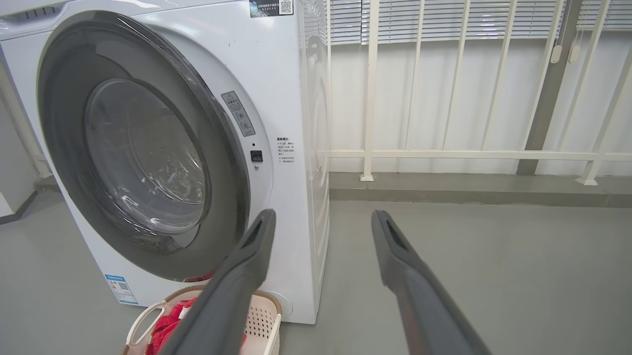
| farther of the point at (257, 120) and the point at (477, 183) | point at (477, 183) |
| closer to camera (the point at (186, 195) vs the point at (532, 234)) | point at (186, 195) |
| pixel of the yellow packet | yellow packet not found |
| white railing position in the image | (445, 154) |
